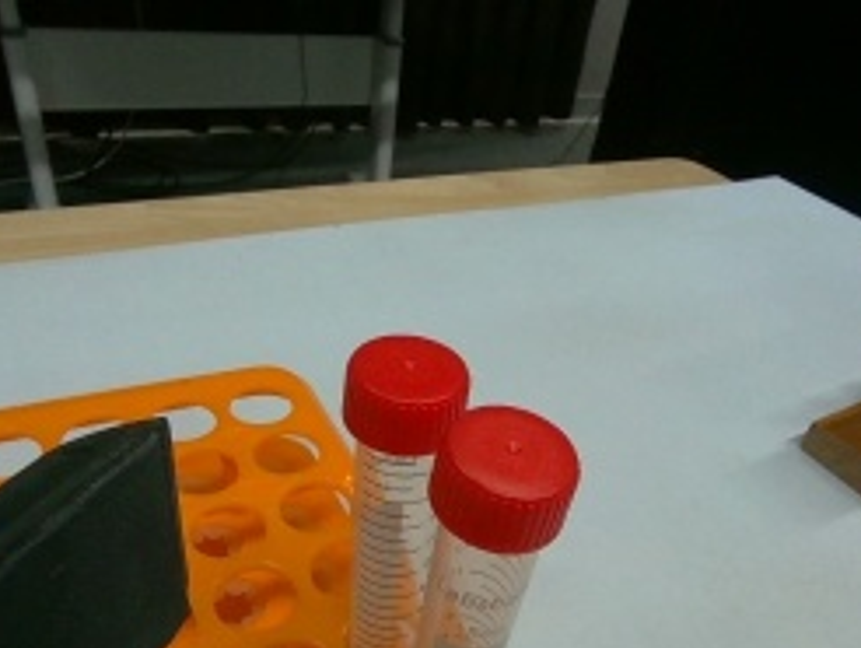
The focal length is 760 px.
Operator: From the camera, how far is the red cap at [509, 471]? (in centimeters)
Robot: 10.6 cm
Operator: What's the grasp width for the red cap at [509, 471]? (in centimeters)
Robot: 1.9 cm
